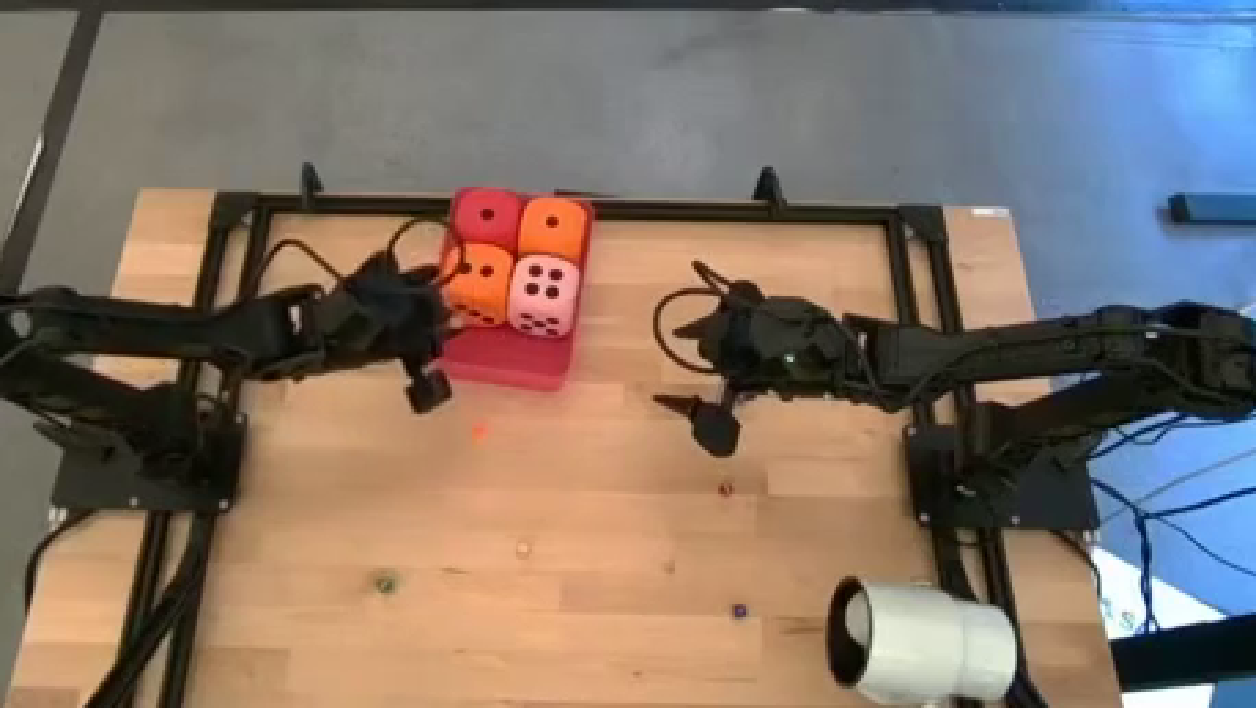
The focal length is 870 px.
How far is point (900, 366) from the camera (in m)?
0.797
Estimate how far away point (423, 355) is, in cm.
95.3
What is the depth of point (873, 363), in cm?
81.3
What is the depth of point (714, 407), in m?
0.887
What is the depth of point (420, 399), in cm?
94.8
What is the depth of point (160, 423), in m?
0.899
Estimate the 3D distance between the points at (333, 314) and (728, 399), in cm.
40.8
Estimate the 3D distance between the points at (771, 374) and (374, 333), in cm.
39.2
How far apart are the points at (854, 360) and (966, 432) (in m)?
0.209
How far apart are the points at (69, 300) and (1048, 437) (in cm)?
90.0
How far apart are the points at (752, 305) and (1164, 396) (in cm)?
37.4
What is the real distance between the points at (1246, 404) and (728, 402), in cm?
42.8
